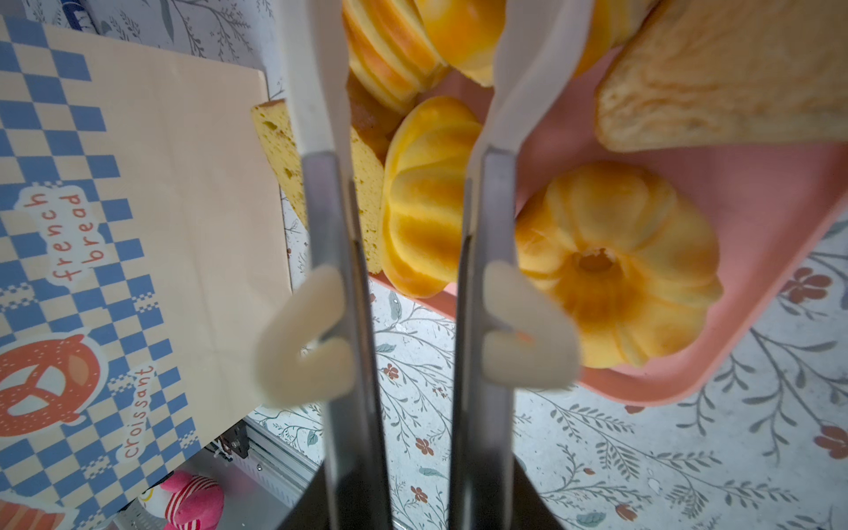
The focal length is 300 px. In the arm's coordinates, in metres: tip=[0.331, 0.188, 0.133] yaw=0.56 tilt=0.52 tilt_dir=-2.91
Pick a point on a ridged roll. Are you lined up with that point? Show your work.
Ridged roll: pixel (426, 206)
Where the gripper would land: (504, 289)
Gap right in the image ~ -0.020 m
Gap up in the image ~ 0.058 m
Image right, in the arm's axes = (cos(yaw), sin(yaw)) = (cos(0.56), sin(0.56)) = (0.847, 0.531)
Image up, in the arm's axes = (-sin(yaw), cos(yaw)) = (-0.531, 0.847)
Move = gap right * image right + gap up * image up = -0.020 * (0.847, 0.531) + 0.058 * (-0.531, 0.847) = (-0.048, 0.039) m
New position = tip + move = (0.331, 0.188) + (-0.048, 0.039) = (0.283, 0.227) m
Distance to move = sqrt((-0.048)**2 + 0.039**2) = 0.062 m
Lined up (within 0.02 m)? 0.062 >= 0.02, so no
